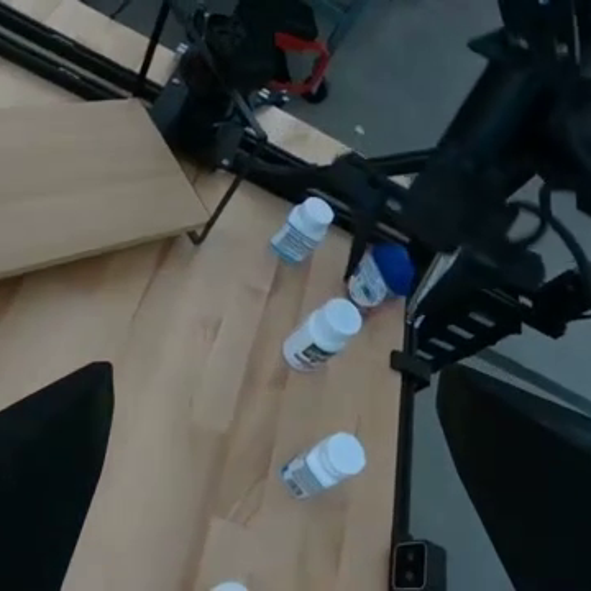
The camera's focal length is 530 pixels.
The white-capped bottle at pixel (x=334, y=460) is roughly 1.5 in across.
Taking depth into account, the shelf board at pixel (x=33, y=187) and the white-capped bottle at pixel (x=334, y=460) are 15.6 in apart.
